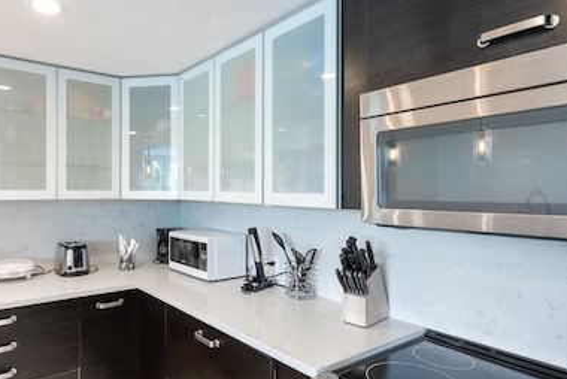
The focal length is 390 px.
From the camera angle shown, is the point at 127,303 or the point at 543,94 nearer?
the point at 543,94

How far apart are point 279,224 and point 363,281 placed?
708 millimetres

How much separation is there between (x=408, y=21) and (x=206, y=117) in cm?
126

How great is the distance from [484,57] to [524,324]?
879 millimetres

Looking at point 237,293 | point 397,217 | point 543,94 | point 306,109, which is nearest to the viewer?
point 543,94

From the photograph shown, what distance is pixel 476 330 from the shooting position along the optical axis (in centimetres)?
154

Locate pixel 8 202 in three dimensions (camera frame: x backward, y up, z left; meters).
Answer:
(-2.13, -0.08, 1.73)

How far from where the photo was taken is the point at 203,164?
2251 millimetres

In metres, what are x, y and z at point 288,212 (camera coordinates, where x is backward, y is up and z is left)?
(-2.18, -0.13, 0.00)

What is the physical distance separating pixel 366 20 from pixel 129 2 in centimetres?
92

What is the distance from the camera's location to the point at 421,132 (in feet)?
4.06

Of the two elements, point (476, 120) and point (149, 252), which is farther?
point (149, 252)

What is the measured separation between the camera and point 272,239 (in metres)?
2.29

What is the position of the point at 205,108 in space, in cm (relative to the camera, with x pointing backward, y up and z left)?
(-224, 48, 48)

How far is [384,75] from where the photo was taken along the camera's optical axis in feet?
4.37

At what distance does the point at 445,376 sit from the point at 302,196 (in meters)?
0.79

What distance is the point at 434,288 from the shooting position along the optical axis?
5.39 feet

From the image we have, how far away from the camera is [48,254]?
2.30 meters

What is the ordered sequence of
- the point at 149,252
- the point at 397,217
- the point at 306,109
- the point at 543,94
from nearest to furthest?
the point at 543,94 → the point at 397,217 → the point at 306,109 → the point at 149,252

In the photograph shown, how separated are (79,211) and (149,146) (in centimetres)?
68

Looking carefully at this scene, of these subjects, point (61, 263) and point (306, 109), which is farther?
point (61, 263)

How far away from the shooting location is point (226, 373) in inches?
60.8

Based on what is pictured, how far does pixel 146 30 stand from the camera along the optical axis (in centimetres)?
175
